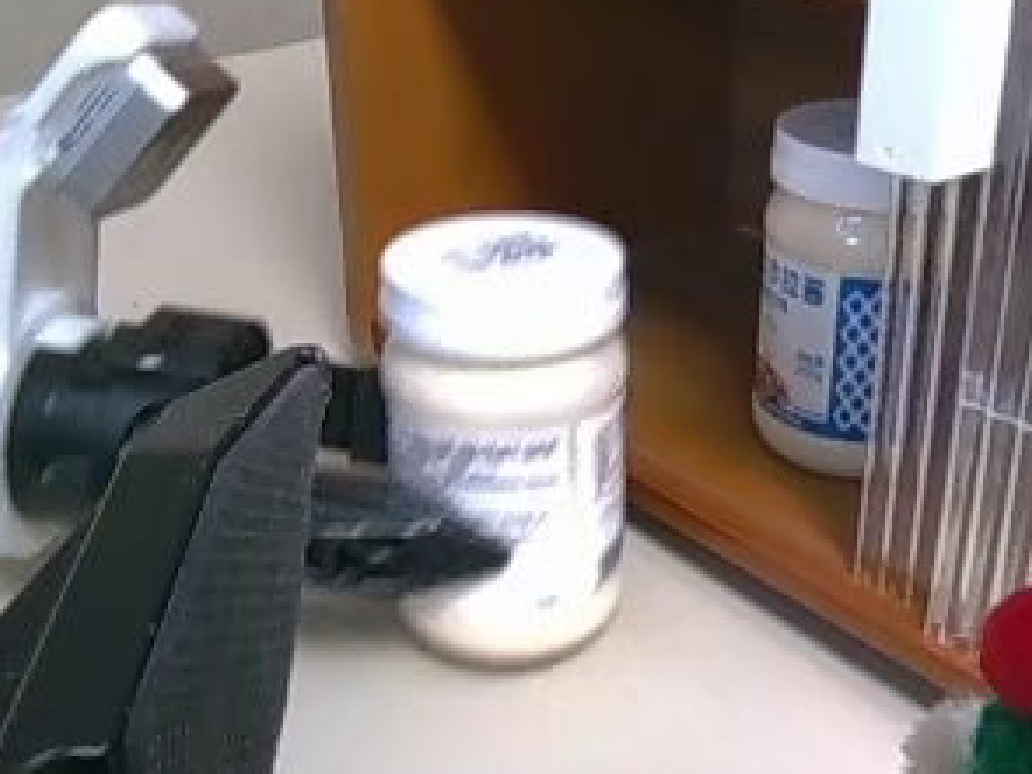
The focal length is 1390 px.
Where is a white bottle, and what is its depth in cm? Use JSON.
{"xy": [502, 306], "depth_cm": 29.0}
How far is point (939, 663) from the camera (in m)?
0.299
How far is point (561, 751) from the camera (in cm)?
30.1
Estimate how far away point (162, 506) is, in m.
0.082
